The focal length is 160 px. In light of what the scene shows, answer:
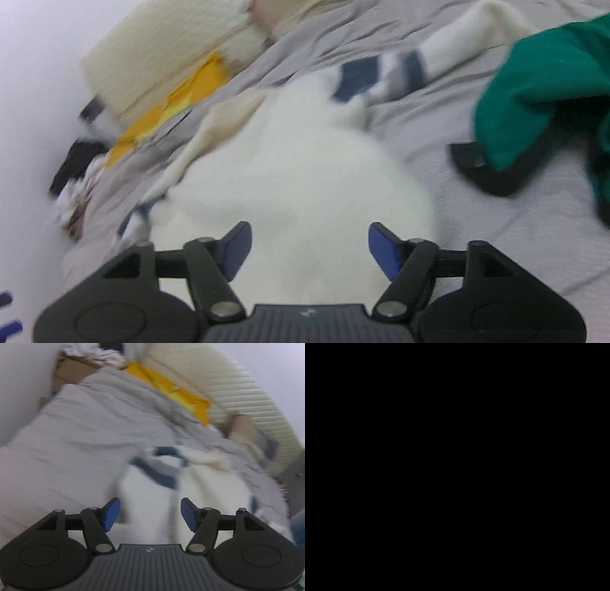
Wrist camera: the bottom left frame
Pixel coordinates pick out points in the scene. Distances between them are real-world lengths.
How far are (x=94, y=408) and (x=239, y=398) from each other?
1065mm

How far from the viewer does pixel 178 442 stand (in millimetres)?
674

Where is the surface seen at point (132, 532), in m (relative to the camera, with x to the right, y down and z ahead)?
(-0.045, 0.145, 0.325)

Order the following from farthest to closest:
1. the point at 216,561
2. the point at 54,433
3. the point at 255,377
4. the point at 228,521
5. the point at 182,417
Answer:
1. the point at 255,377
2. the point at 182,417
3. the point at 54,433
4. the point at 228,521
5. the point at 216,561

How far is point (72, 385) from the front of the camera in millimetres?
461

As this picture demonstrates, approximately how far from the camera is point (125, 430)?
51.6cm

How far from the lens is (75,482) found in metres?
0.324

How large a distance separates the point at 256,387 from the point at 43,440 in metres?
1.351

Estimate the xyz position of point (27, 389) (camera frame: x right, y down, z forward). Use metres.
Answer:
(-0.717, -0.436, 0.602)

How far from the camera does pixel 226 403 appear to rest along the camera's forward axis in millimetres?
1053

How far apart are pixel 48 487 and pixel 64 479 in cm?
4.5

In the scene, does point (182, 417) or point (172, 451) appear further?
point (182, 417)

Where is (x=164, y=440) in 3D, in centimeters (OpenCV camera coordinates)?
(4.8, -10.3, 61.3)

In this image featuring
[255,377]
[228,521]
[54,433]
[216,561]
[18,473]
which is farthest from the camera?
[255,377]

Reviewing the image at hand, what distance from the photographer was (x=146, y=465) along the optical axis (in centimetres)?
46.2

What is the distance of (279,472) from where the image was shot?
134.4cm

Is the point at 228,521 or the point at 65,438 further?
the point at 65,438

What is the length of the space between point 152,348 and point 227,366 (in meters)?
0.557

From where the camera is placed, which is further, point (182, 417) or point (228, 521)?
point (182, 417)

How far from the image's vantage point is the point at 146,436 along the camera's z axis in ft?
1.835

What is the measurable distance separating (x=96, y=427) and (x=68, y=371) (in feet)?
2.122

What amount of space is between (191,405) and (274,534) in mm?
962

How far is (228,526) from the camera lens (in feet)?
0.281
